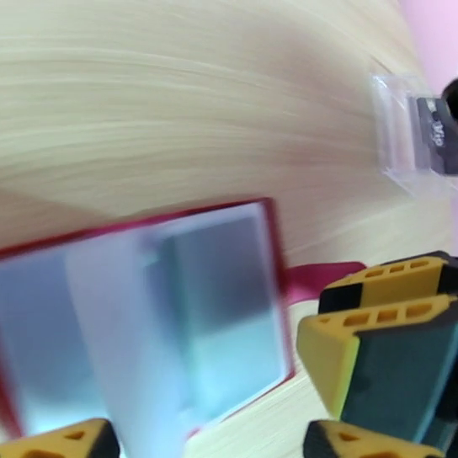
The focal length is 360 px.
In relation to the open card holder @ (x=227, y=295), is the dark card right or left in the image?
Answer:
Right
Depth relative to the camera, the open card holder @ (x=227, y=295) vs the dark card: closer or farther?
Answer:
Closer
Which direction in the image, down or up, should the dark card be moved toward the open card holder @ (x=227, y=295)?
Answer:
Down
